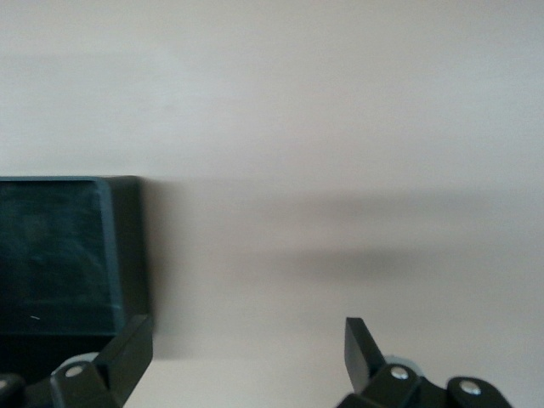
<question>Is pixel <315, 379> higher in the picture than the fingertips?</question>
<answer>no</answer>
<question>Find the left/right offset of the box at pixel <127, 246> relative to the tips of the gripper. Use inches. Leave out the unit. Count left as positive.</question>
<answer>+6.3</answer>
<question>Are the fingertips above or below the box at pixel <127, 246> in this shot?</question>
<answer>below</answer>
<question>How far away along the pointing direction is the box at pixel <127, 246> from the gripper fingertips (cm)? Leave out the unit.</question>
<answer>22.2</answer>
